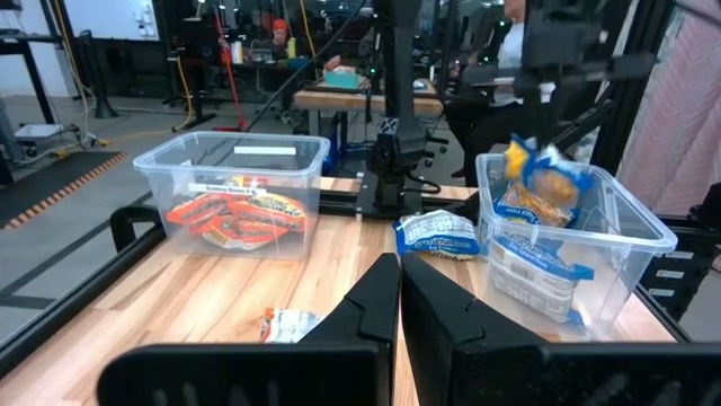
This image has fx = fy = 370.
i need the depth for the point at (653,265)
26.5 inches
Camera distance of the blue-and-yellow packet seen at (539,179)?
18.0 inches
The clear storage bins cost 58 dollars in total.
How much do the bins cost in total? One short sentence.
The bins cost 58 dollars in total.
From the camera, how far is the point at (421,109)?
75.5 inches
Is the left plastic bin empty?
No, it holds red packets.
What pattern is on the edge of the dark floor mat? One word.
Stripes
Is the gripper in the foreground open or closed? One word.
Closed
